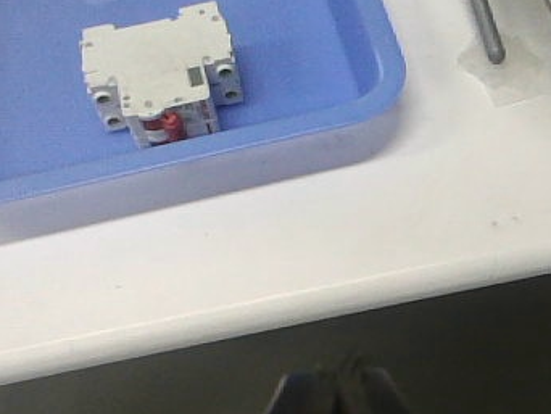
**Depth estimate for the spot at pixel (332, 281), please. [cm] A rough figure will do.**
37 cm

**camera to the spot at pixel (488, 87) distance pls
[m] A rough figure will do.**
0.43 m

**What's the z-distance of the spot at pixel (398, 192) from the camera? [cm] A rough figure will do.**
40 cm

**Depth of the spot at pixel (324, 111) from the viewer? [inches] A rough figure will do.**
15 in

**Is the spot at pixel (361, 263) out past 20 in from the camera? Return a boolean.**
False

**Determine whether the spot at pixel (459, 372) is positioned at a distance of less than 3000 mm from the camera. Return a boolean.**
True

